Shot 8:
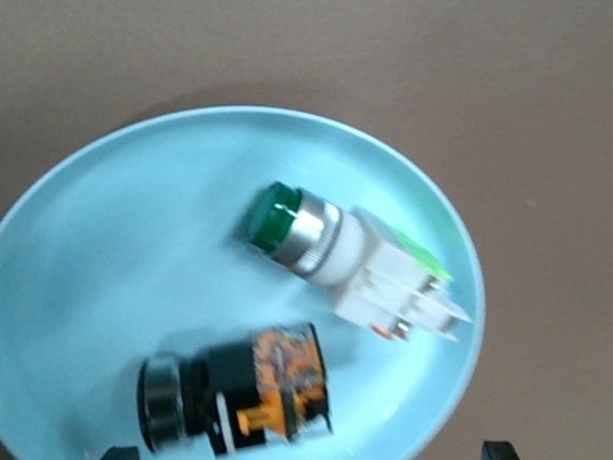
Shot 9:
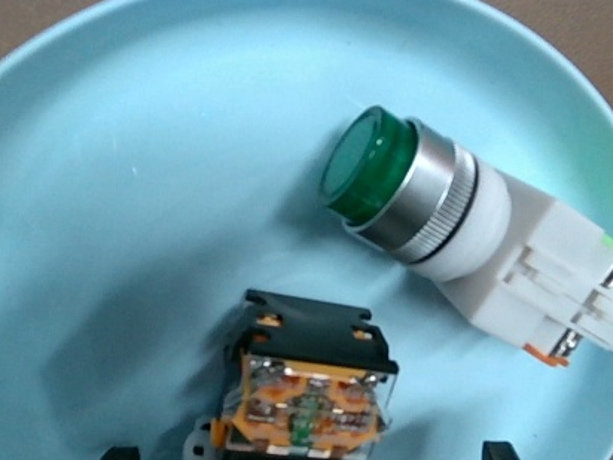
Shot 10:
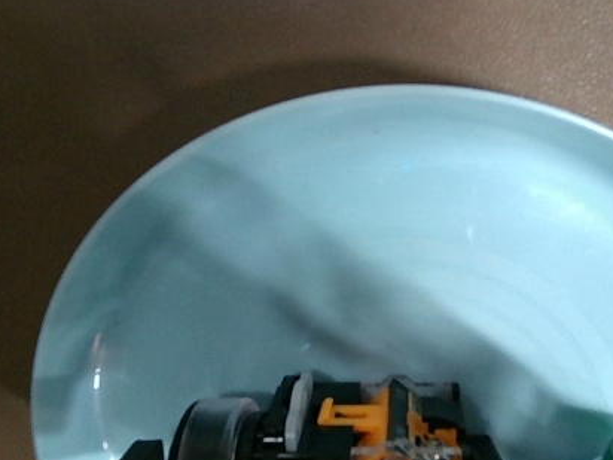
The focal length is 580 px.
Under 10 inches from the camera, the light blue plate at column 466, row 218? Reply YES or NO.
YES
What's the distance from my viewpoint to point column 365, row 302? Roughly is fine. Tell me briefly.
I'd estimate 5 inches.
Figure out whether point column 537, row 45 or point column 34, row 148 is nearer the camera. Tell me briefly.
That's point column 537, row 45.
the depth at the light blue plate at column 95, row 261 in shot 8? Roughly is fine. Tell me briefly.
About 8 inches from the camera.
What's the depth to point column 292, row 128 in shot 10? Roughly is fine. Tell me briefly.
Close to 5 inches.
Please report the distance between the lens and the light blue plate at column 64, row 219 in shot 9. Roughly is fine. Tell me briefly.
5 inches.
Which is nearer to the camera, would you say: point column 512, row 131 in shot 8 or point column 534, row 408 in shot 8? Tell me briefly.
It's point column 512, row 131 in shot 8.
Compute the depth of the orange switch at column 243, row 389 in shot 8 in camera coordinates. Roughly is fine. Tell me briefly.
Looks like 8 inches.
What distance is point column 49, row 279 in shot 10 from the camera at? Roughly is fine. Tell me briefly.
Depth: 6 inches.
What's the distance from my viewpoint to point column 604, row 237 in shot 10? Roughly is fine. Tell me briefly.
Its depth is about 5 inches.
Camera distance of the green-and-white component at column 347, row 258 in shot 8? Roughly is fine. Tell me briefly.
Maybe 8 inches.
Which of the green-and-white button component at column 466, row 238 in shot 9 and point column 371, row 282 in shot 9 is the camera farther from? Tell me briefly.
The more distant is point column 371, row 282 in shot 9.
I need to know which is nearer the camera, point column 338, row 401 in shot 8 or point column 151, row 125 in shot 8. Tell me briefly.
Point column 151, row 125 in shot 8 is closest.
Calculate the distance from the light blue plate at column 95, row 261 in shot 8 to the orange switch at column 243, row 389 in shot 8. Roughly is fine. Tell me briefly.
I get 3 inches.
